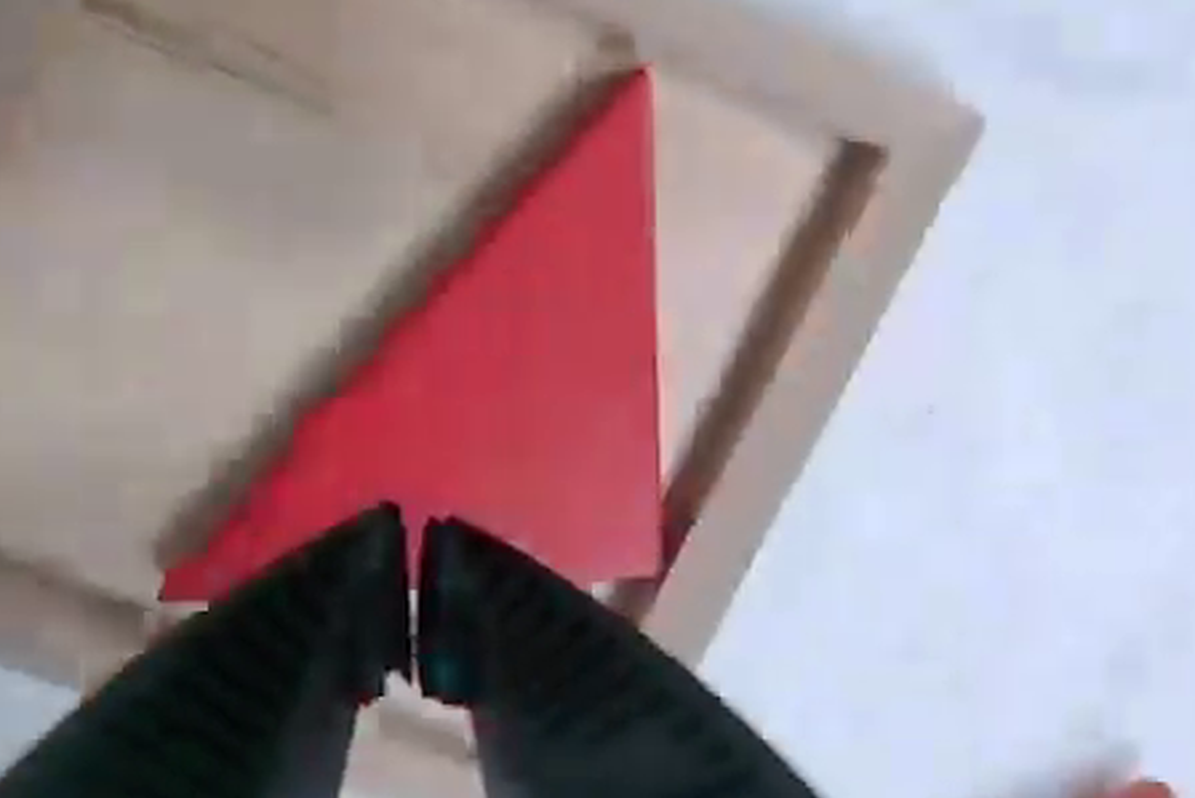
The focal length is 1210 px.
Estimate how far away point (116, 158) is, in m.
0.157
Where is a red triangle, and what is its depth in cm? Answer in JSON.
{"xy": [502, 409], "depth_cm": 16.8}
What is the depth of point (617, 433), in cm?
17.0
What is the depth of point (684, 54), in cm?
16.3
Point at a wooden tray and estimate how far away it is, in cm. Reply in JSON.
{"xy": [270, 49], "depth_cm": 15.4}
